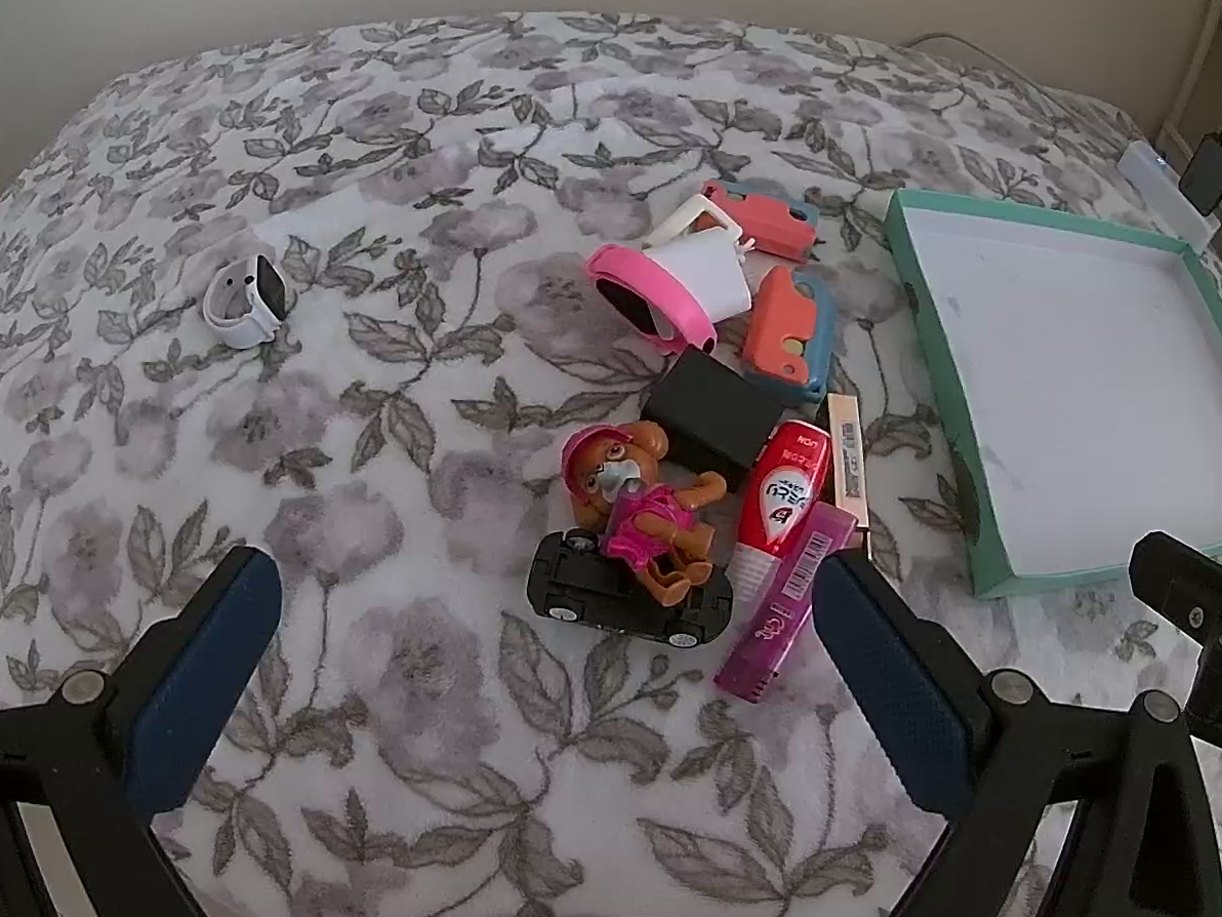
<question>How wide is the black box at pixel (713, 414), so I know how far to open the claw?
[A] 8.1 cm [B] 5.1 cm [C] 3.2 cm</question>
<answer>B</answer>
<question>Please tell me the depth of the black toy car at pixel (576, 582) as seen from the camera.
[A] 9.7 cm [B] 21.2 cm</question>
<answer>B</answer>
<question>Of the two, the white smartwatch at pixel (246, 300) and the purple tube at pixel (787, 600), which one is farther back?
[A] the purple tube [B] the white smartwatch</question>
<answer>B</answer>
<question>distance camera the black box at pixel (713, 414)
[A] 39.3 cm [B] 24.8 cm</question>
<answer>B</answer>
